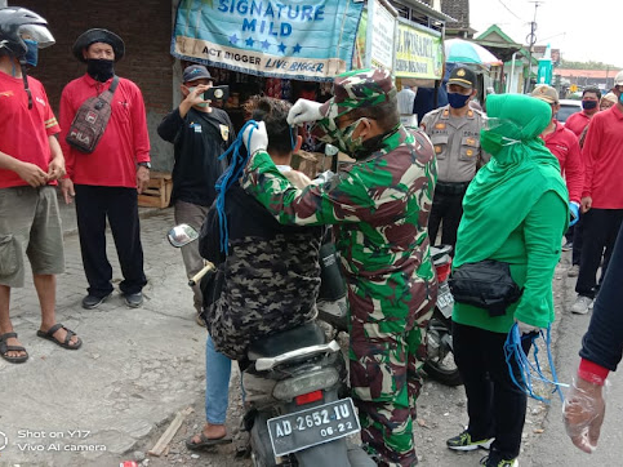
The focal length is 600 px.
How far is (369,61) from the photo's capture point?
668cm

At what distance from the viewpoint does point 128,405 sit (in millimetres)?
3691

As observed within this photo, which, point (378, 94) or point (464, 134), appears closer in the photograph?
point (378, 94)

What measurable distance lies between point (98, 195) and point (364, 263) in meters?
3.04

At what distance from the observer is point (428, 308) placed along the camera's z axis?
2.71m

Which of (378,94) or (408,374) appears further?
(408,374)

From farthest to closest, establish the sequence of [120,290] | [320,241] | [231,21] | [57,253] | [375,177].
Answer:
[231,21] > [120,290] > [57,253] > [320,241] > [375,177]

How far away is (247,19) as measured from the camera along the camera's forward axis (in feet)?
24.1

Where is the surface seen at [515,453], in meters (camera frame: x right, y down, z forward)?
(1.08, 1.16, 3.11)

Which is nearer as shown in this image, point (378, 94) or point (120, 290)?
point (378, 94)

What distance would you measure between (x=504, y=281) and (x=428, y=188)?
64 centimetres

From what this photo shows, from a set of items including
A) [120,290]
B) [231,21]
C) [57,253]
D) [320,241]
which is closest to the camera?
[320,241]

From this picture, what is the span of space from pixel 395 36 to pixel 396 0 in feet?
3.25

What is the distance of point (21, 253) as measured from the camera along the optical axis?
3863 millimetres

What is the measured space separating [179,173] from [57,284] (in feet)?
5.39

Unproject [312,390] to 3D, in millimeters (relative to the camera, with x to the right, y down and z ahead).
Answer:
(6, 652, 2490)

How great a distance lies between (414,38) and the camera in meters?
8.48

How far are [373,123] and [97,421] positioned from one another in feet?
7.77

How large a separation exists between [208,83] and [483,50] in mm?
12026

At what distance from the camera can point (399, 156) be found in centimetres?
239

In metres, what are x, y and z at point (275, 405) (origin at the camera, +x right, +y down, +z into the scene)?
(-0.16, 0.76, 2.64)

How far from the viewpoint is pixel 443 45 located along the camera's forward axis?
9936 mm

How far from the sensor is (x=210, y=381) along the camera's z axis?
316cm
